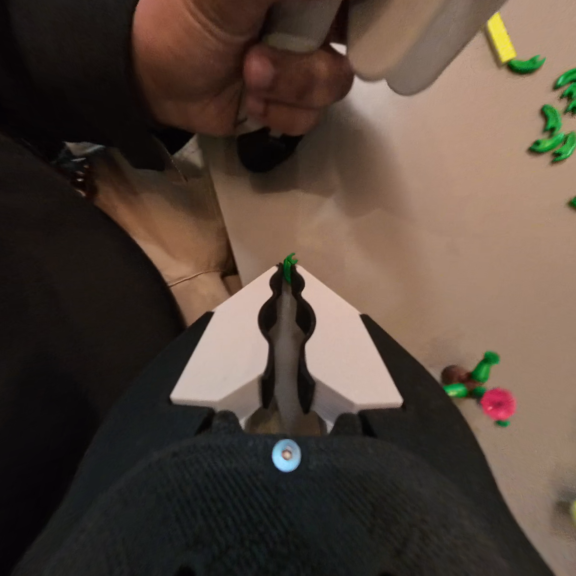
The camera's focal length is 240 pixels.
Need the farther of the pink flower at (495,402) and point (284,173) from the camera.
Point (284,173)
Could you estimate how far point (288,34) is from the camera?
Roughly 9.8 centimeters
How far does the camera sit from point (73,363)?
Roughly 13.9 centimeters
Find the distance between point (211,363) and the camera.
Roughly 7.4 centimeters
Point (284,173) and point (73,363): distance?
Roughly 17.4 centimeters
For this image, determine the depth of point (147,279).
Roughly 17.3 centimeters
